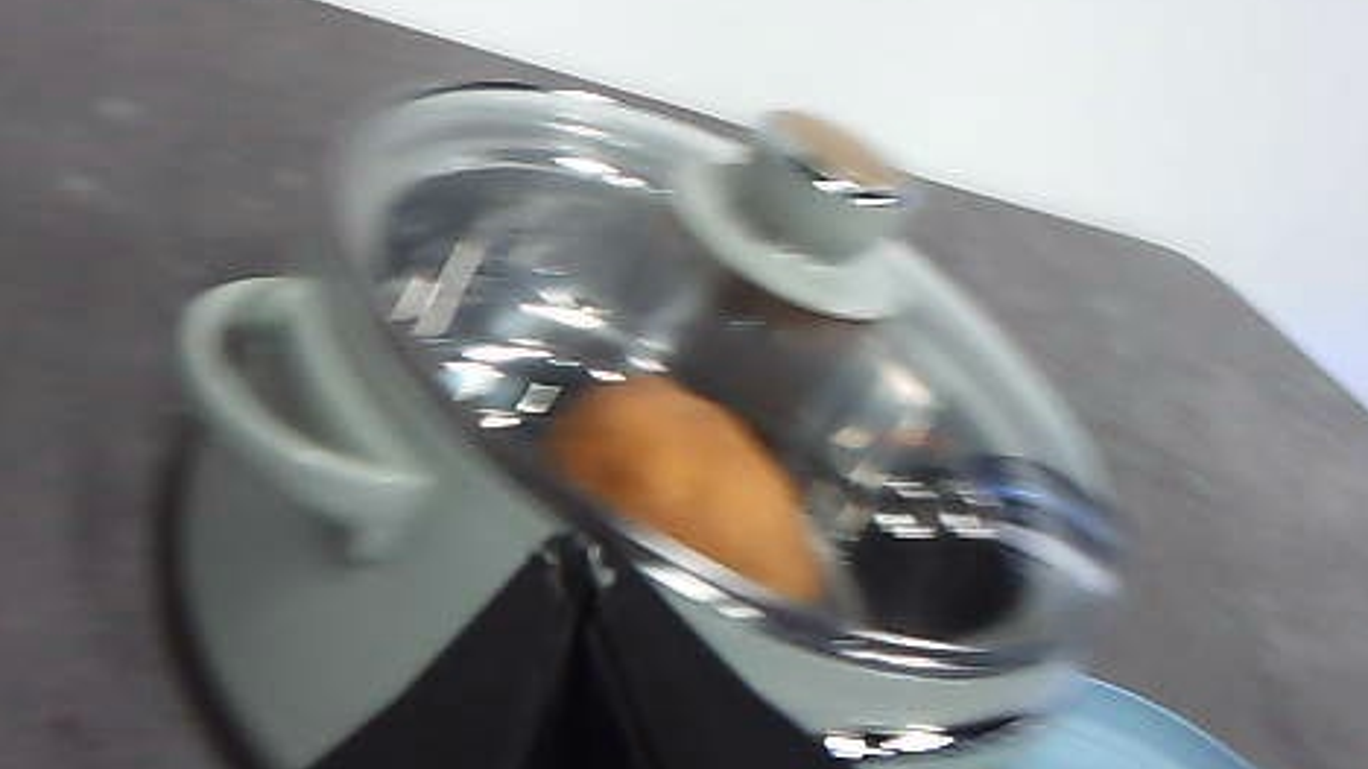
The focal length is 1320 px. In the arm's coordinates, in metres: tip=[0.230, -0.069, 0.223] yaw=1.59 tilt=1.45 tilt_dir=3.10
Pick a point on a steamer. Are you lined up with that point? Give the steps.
Steamer: pixel (325, 574)
Going straight down, the gripper lands: below the image
Offset right in the image ≈ -0.008 m
Offset up in the image ≈ 0.128 m
Image right, in the arm's axes = (cos(yaw), sin(yaw)) = (cos(1.59), sin(1.59)) = (-0.019, 1.000)
Image up, in the arm's axes = (-sin(yaw), cos(yaw)) = (-1.000, -0.019)
Move = offset right · image right + offset up · image up = -0.008 · (-0.019, 1.000) + 0.128 · (-1.000, -0.019) = (-0.128, -0.010) m
New position = tip + move = (0.230, -0.069) + (-0.128, -0.010) = (0.102, -0.079) m
Length of the move = √((-0.128)² + (-0.010)²) = 0.128 m
Lined up (within 0.02 m)? 0.128 ≥ 0.02, so no
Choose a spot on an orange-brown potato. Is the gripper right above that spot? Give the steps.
Orange-brown potato: pixel (688, 478)
Going straight down, the gripper lands: below the image
Offset right in the image ≈ 0.078 m
Offset up in the image ≈ 0.190 m
Image right, in the arm's axes = (cos(yaw), sin(yaw)) = (cos(1.59), sin(1.59)) = (-0.019, 1.000)
Image up, in the arm's axes = (-sin(yaw), cos(yaw)) = (-1.000, -0.019)
Move = offset right · image right + offset up · image up = 0.078 · (-0.019, 1.000) + 0.190 · (-1.000, -0.019) = (-0.191, 0.074) m
New position = tip + move = (0.230, -0.069) + (-0.191, 0.074) = (0.039, 0.005) m
Length of the move = √((-0.191)² + 0.074²) = 0.205 m
Lined up (within 0.02 m)? 0.205 ≥ 0.02, so no
